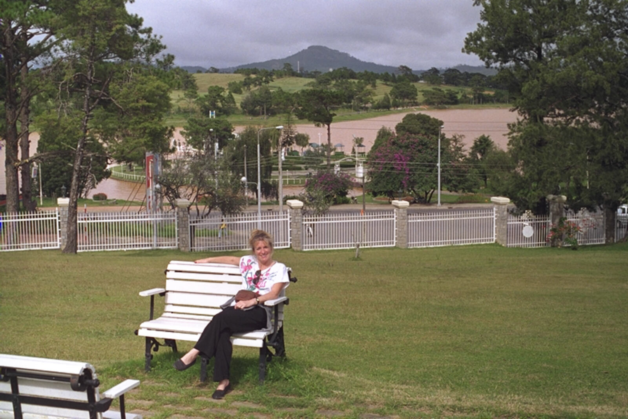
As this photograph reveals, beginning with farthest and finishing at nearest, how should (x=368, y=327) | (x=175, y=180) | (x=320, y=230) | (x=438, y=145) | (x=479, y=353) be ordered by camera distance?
1. (x=438, y=145)
2. (x=175, y=180)
3. (x=320, y=230)
4. (x=368, y=327)
5. (x=479, y=353)

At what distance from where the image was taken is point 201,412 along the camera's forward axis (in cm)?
531

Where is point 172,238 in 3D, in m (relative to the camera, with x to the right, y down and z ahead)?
(-5.60, 1.16, 27.09)

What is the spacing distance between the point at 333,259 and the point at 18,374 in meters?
18.7

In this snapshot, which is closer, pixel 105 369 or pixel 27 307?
pixel 105 369

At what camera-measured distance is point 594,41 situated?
2950 centimetres

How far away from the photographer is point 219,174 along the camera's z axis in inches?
1535

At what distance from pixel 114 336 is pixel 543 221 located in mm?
25654

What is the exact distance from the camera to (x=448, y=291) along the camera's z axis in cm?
1401

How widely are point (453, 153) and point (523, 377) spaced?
6200cm

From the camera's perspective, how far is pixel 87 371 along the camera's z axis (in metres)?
3.58

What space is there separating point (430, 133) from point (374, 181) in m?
12.2

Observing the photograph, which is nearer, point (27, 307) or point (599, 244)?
point (27, 307)

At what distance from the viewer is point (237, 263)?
22.1ft

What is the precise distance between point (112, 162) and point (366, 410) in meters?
23.2

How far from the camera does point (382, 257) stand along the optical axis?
77.5 ft

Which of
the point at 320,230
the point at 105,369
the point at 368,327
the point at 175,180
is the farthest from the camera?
the point at 175,180

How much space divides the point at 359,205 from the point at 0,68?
33.3 m

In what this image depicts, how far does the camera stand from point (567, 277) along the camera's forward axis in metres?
17.4

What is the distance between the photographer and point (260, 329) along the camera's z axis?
610 centimetres

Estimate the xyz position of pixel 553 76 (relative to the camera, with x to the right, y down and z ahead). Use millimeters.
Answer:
(10262, -5707, 29312)

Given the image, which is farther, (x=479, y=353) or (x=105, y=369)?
(x=479, y=353)

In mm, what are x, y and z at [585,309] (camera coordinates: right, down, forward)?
(4876, 1795, 12297)
